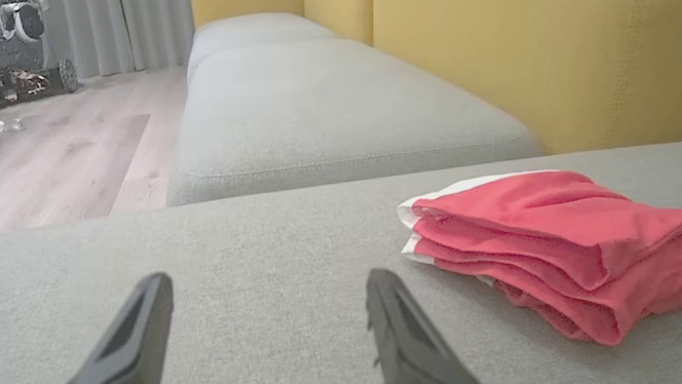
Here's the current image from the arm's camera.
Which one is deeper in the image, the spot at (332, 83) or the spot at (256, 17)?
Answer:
The spot at (256, 17)
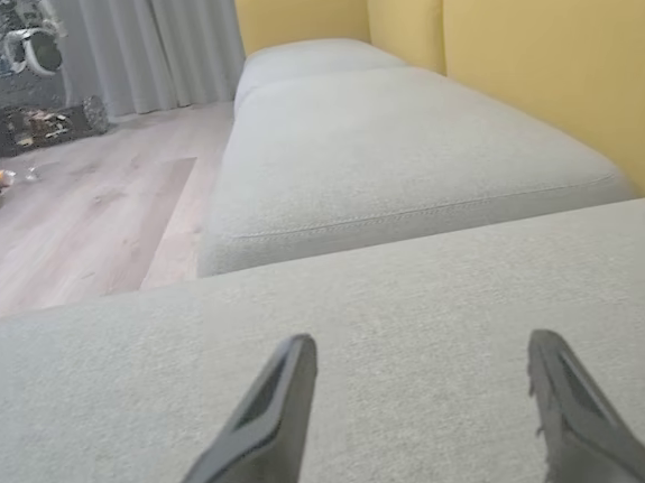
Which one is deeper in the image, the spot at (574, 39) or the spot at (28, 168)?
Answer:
The spot at (28, 168)
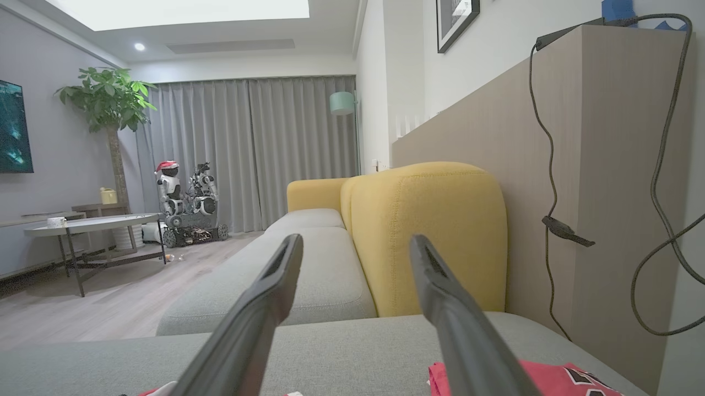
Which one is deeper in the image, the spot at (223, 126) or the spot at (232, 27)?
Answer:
The spot at (223, 126)
